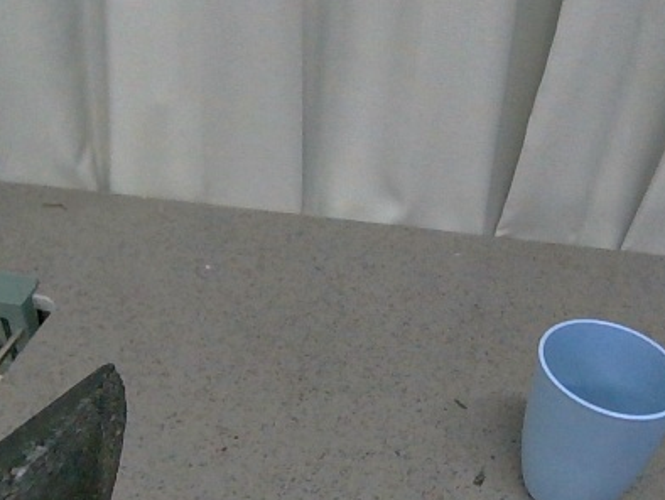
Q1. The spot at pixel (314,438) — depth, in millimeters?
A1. Roughly 441 mm.

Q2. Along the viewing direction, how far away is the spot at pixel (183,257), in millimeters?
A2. It's 620 mm away.

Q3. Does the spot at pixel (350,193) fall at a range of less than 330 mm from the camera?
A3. nope

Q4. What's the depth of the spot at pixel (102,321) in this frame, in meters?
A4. The depth is 0.538 m.

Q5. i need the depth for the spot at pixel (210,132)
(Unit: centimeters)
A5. I'd say 67.0 cm.

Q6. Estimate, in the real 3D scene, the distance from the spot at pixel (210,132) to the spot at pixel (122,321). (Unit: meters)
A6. Straight line: 0.222 m.

